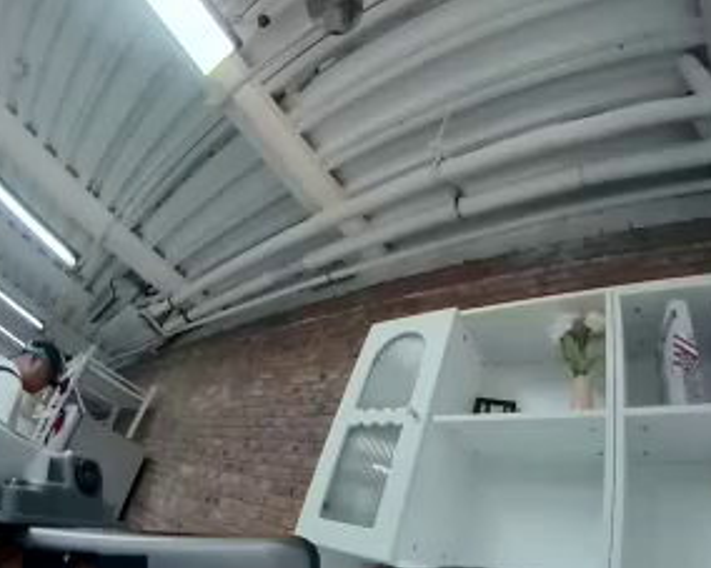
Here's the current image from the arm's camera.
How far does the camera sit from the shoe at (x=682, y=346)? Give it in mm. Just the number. 535
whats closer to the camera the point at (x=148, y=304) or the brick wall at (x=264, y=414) brick wall at (x=264, y=414)
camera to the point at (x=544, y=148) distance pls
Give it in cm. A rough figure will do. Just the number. 118
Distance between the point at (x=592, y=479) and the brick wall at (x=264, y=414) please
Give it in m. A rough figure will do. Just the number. 1.64
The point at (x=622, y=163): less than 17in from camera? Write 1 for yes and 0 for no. 0
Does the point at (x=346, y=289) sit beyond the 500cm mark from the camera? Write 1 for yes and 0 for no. 0
